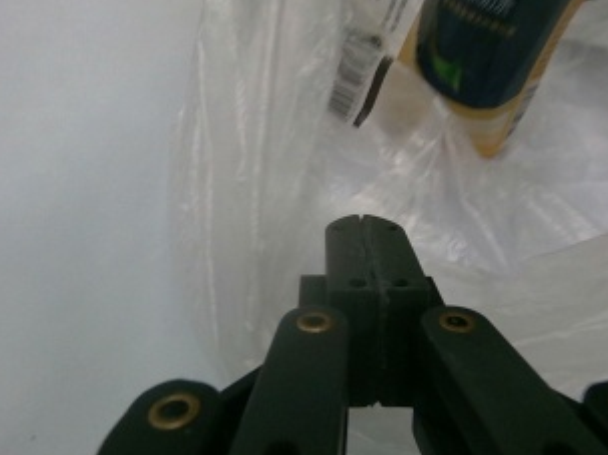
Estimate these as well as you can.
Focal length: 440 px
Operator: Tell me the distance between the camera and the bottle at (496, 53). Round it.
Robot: Its depth is about 15 centimeters.
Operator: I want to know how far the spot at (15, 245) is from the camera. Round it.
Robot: Close to 15 centimeters.
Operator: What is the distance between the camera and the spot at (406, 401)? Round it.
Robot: The camera is 8 centimeters from the spot at (406, 401).
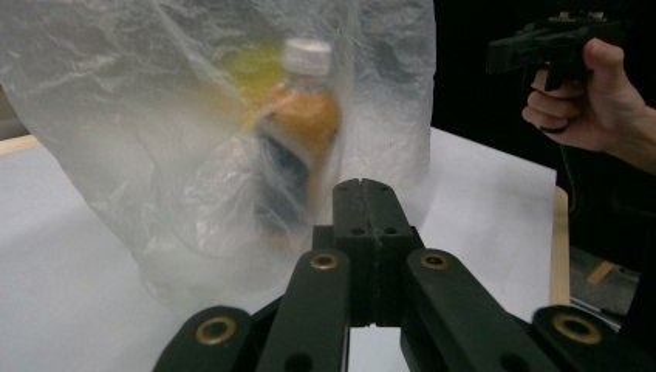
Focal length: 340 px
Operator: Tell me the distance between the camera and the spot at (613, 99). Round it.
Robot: Its depth is about 31 centimeters.
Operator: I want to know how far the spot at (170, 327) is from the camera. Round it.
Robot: Close to 22 centimeters.
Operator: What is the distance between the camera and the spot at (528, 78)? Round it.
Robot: The camera is 33 centimeters from the spot at (528, 78).
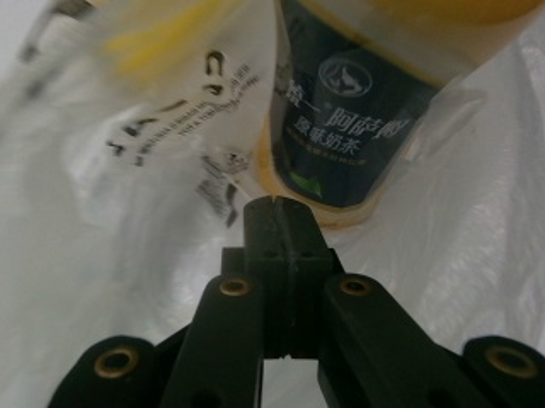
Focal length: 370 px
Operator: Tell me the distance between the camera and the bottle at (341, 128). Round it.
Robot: Its depth is about 11 centimeters.
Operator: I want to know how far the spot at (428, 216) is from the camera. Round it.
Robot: Close to 19 centimeters.
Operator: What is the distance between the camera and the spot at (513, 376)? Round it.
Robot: The camera is 6 centimeters from the spot at (513, 376).
